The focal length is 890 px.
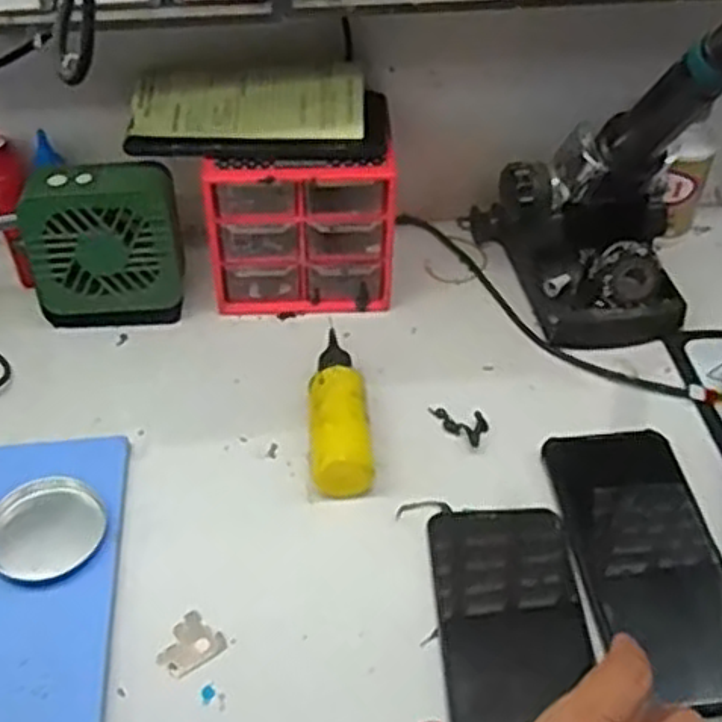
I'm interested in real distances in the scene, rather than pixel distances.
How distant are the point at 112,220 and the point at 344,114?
0.539 feet

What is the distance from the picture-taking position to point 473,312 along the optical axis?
0.645 metres

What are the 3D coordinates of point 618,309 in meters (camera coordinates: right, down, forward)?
(0.174, -0.036, 0.606)

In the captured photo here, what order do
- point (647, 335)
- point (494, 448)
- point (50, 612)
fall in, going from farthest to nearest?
point (647, 335), point (494, 448), point (50, 612)

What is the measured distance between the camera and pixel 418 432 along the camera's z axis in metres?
0.566

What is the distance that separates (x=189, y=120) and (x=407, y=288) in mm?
201

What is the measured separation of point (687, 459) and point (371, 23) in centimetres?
34.3

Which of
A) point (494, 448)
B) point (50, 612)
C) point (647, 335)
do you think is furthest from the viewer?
point (647, 335)

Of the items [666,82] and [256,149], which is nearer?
[666,82]

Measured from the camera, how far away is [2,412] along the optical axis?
0.567m

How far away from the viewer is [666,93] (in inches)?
19.46

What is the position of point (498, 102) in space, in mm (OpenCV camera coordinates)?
(104, -197, 663)

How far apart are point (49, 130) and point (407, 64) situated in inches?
10.39

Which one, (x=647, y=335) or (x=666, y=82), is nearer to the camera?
(x=666, y=82)

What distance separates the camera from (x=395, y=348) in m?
0.616

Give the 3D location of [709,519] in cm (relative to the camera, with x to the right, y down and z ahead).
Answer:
(19.5, 8.7, 51.5)

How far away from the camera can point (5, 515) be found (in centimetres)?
50.5

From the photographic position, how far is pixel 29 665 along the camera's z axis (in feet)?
1.480

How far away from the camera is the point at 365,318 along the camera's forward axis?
0.636 m

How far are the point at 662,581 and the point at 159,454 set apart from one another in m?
0.590

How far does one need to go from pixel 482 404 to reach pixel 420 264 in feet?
0.459

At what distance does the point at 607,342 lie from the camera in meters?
0.612

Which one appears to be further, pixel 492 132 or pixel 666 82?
pixel 492 132
